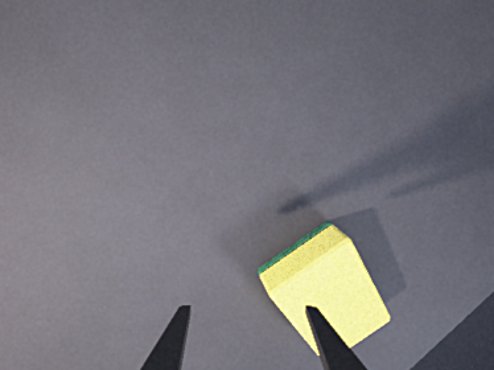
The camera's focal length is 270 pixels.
> Closer to the jaws, point (x=348, y=147) or is it the sponge?
[A] the sponge [B] point (x=348, y=147)
A
